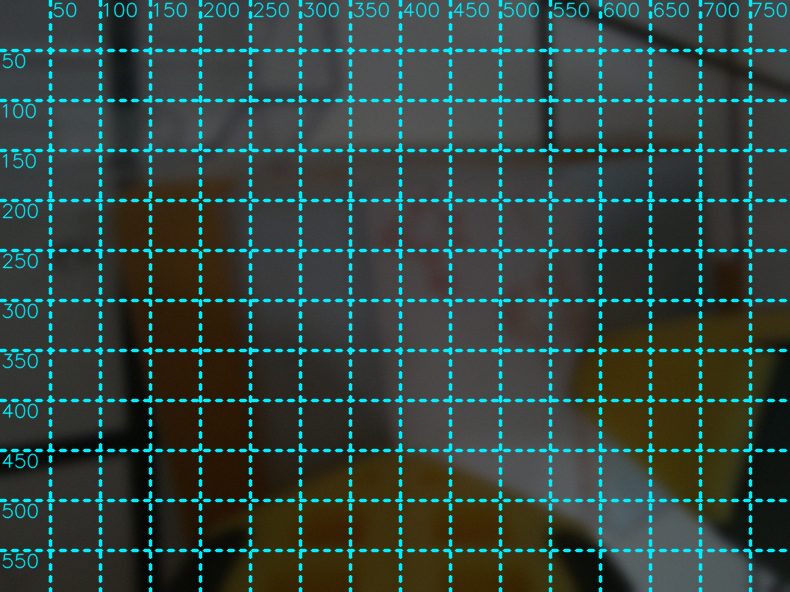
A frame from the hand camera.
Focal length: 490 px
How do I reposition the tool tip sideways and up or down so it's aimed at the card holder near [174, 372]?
left by 3.4 centimeters and up by 3.0 centimeters
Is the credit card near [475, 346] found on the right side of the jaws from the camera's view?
yes
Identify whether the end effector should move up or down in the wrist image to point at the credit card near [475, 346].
up
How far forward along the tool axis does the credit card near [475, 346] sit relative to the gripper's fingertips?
1.7 centimeters
